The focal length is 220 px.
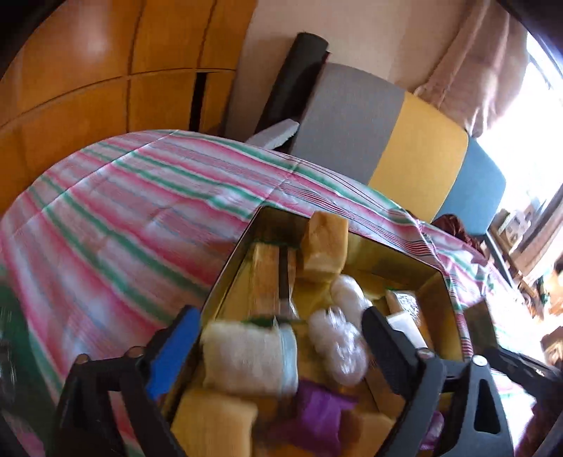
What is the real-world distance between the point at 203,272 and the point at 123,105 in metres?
0.67

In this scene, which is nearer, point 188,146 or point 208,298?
point 208,298

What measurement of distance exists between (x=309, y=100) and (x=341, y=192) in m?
0.62

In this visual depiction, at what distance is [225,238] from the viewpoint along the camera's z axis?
26.4cm

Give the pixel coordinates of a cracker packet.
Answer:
(271, 281)

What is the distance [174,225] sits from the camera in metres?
0.26

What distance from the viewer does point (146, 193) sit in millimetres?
283

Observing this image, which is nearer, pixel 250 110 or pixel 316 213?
pixel 316 213

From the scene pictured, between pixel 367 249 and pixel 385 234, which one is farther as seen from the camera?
pixel 385 234

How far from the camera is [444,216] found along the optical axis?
24.30 inches

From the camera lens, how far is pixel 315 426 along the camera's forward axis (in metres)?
0.11

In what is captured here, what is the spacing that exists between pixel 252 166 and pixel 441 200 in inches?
35.11

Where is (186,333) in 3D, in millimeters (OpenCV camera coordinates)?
(-43, 41, 88)

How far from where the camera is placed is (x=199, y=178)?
13.42 inches

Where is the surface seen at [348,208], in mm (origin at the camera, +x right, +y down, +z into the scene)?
(129, -71, 388)

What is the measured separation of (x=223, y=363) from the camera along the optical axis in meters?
0.13

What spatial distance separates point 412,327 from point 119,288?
11.81 inches

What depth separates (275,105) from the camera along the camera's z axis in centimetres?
85.3
